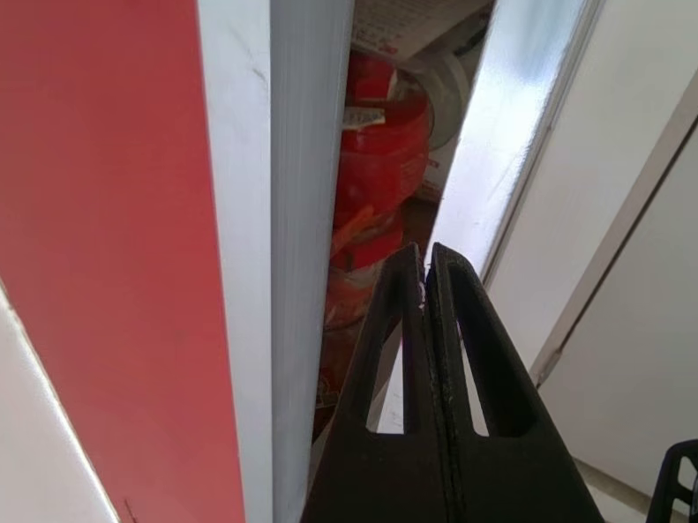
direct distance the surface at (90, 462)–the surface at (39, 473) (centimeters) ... 4
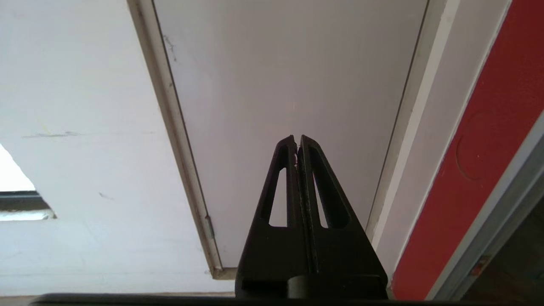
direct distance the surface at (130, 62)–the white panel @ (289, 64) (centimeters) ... 31
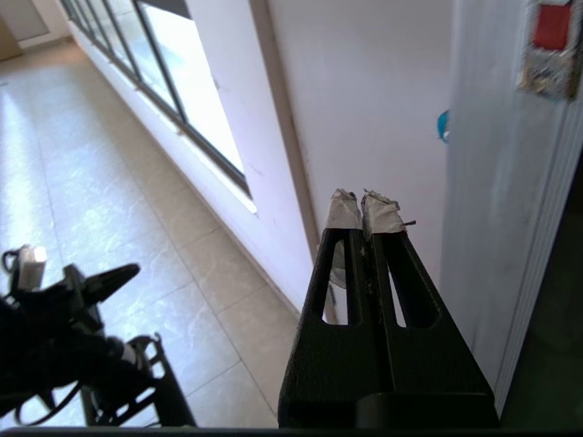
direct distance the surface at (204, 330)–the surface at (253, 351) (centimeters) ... 29
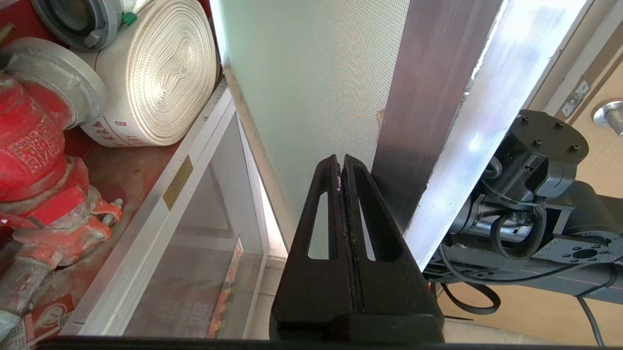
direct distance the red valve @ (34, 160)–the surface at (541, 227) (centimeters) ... 48
